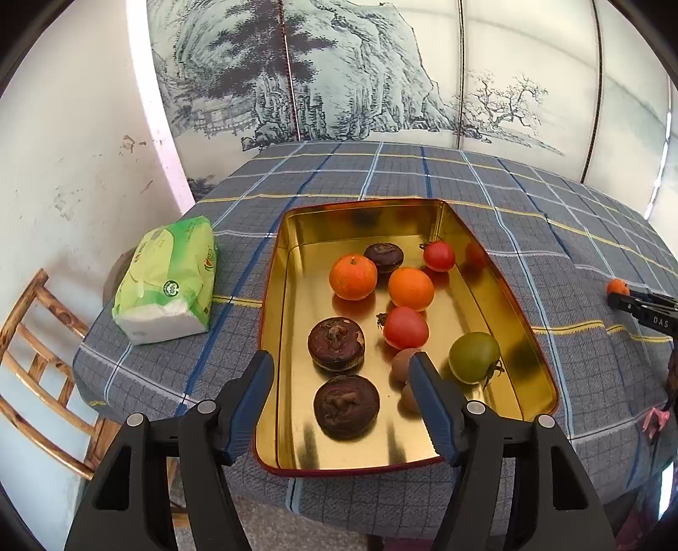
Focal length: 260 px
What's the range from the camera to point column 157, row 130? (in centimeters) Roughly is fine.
about 67 centimeters
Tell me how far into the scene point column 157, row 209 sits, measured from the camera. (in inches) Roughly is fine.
about 32 inches
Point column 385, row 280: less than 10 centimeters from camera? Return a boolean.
false
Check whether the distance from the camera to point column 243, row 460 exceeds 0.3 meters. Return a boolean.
false
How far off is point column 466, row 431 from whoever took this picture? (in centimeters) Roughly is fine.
about 7 centimeters
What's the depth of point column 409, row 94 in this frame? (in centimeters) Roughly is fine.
about 57 centimeters
